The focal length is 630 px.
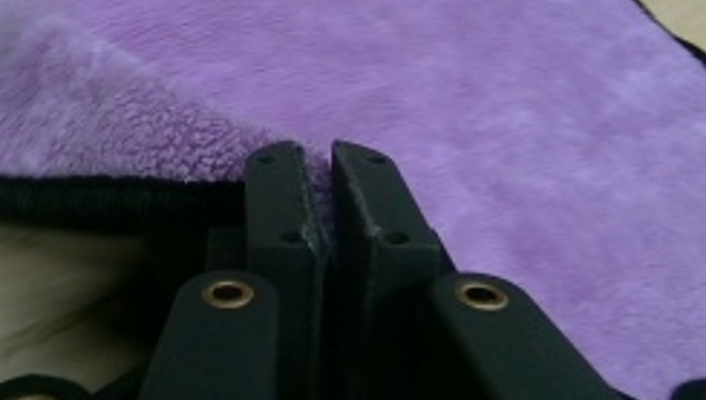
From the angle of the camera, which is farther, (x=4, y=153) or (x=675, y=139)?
(x=675, y=139)

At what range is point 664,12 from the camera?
1.254ft

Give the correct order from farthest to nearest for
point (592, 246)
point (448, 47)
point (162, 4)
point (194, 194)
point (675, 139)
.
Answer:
point (675, 139)
point (448, 47)
point (592, 246)
point (162, 4)
point (194, 194)

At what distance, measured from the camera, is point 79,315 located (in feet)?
0.489

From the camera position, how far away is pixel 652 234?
26.0 centimetres

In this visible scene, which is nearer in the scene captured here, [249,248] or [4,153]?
[249,248]

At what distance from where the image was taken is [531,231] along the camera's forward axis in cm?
23.4

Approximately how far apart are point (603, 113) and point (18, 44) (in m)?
0.244

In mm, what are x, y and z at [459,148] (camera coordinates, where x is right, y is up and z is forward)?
(39, 20, 243)

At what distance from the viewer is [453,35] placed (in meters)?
0.280

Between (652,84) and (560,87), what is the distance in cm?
6.4

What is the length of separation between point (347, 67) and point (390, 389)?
17.2cm

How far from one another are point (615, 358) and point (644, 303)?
0.030m

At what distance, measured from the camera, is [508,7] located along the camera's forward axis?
311 millimetres

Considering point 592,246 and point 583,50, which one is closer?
point 592,246

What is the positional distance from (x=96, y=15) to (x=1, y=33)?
35mm

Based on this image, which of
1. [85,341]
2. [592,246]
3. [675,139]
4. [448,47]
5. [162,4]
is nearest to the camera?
[85,341]

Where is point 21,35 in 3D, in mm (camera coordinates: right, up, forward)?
(-92, 46, 161)

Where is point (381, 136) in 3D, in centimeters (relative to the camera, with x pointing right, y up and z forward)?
(1.0, 2.3, 22.7)

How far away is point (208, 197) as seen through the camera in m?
0.122

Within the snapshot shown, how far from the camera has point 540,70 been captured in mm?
293

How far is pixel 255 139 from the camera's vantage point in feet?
0.438

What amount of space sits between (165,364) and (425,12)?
0.809 ft
